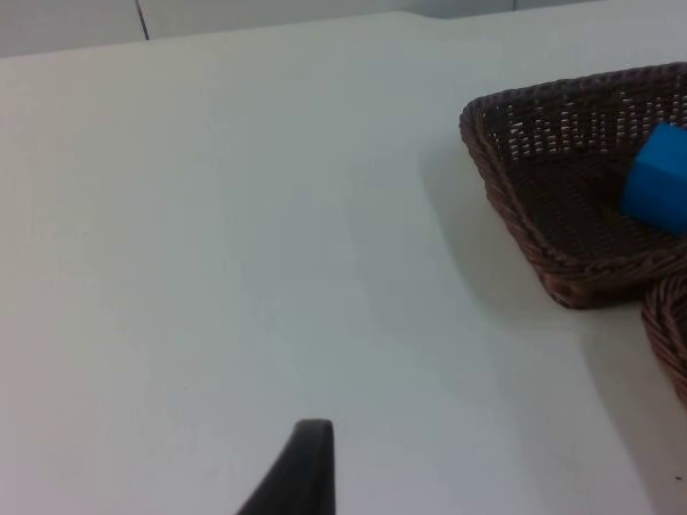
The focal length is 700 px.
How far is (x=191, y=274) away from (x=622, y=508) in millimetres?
325

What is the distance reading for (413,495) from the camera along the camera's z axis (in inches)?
15.76

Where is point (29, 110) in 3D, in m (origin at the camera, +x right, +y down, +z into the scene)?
(-0.293, -0.137, 0.668)

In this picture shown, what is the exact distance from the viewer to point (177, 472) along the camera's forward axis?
16.39 inches

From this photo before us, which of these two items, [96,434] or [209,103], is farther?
[209,103]

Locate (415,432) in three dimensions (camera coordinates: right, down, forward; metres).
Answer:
(0.044, 0.107, 0.426)

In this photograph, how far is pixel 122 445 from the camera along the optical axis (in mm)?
429

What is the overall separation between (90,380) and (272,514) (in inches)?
16.26

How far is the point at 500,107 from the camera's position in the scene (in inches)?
21.11

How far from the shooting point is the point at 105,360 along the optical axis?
0.47 metres

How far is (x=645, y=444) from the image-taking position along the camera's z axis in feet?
1.36

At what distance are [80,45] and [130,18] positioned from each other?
2.40 inches

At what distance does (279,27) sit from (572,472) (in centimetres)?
54.2

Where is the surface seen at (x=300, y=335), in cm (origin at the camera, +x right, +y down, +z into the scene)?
(-3.0, 5.3, 47.9)

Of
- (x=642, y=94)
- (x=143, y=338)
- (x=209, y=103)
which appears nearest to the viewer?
(x=143, y=338)

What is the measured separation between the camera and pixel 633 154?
0.57 m

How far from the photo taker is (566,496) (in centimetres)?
39.6

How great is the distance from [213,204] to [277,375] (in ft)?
0.57

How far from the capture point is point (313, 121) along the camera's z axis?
0.64 m

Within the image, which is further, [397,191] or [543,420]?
[397,191]

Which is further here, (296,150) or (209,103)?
(209,103)

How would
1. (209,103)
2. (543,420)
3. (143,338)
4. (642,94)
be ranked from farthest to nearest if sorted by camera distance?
(209,103) > (642,94) > (143,338) > (543,420)

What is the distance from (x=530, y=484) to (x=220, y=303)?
24.1 cm
